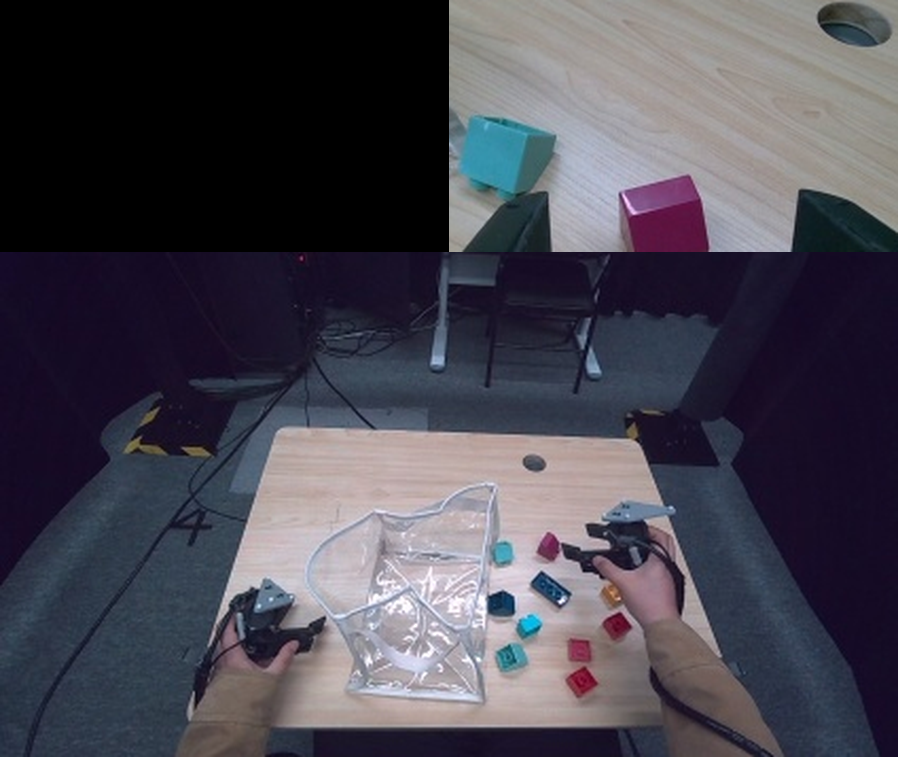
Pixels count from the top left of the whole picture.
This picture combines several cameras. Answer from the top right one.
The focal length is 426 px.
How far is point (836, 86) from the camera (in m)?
0.256
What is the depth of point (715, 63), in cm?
26.5
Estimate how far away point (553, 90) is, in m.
0.251
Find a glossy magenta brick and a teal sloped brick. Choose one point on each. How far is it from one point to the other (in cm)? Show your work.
Glossy magenta brick: pixel (666, 225), depth ≈ 17.2 cm
Teal sloped brick: pixel (506, 157), depth ≈ 19.5 cm
Offset across the image ≈ 7.8 cm
Depth offset = 19.5 − 17.2 = 2.3 cm
Distance = √(offset across the image² + depth offset²) = √(7.8² + 2.3²) = 8.1 cm
